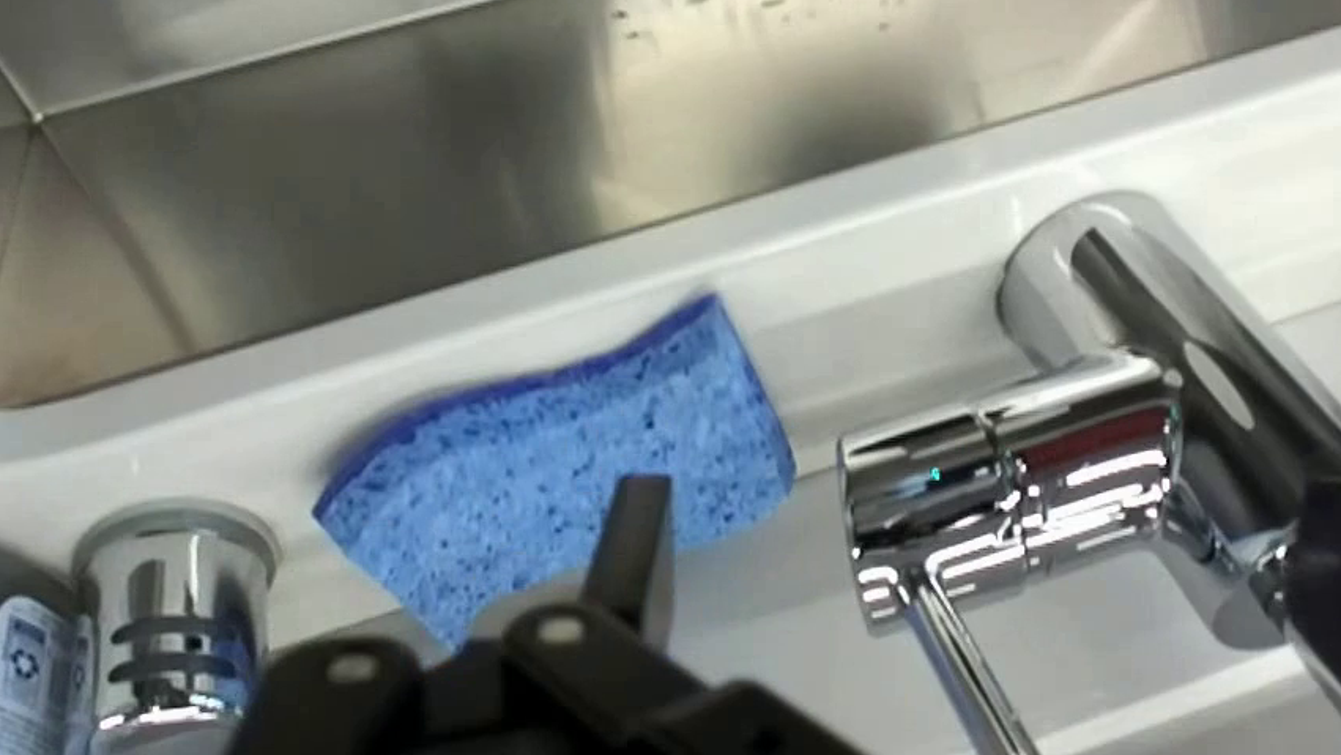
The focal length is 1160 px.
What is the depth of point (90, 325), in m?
0.308
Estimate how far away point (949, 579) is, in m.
0.256
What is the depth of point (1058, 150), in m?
0.292
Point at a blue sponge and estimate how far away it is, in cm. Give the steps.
Pixel: (462, 506)
Edges: (355, 561), (763, 391)
Size in pixels = sqrt((763 - 355)^2 + (561 - 391)^2) = 442 px
Physical size: about 10.7 cm
Depth = focal length * physical size / size in pixels = 1160 * 10.7 / 442 = 28.1 cm
